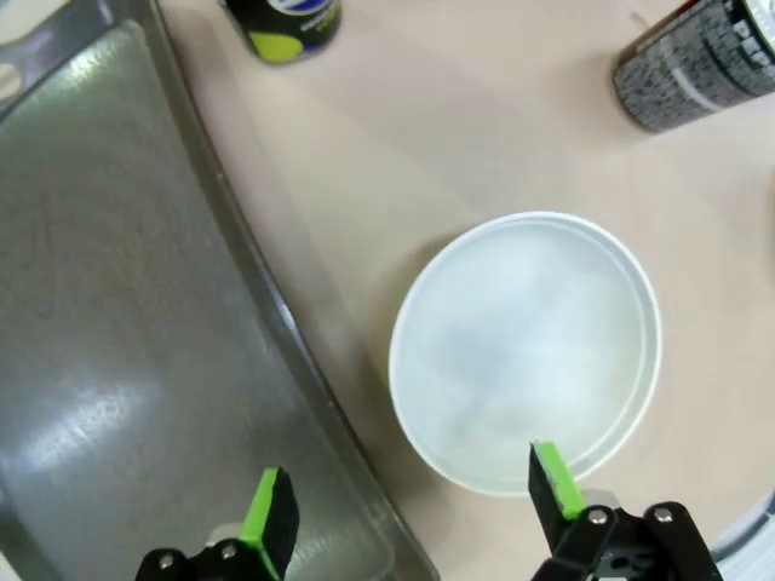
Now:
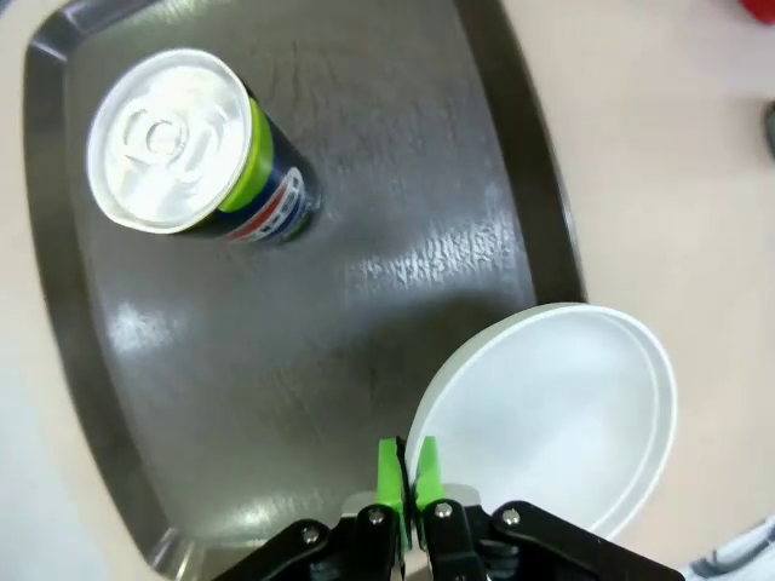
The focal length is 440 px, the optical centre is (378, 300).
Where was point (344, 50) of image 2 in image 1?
[72, 191]
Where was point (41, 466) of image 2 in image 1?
out of view
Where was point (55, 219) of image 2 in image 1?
out of view
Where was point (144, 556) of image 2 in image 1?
out of view
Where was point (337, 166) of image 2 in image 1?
[89, 309]
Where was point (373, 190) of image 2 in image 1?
[122, 325]
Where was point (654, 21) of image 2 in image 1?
out of view
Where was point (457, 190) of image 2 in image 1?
[195, 306]
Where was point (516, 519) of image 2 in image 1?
on the gripper
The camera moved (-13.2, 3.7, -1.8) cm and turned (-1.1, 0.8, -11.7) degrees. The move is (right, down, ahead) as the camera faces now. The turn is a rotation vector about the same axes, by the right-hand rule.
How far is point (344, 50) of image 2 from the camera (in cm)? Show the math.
Same point in image 1: (72, 191)
Lens distortion: too large to triangulate
Depth ≈ 20.5 cm
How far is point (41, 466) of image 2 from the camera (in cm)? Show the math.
Same point in image 1: out of view, so can't triangulate
Depth ≈ 22.2 cm
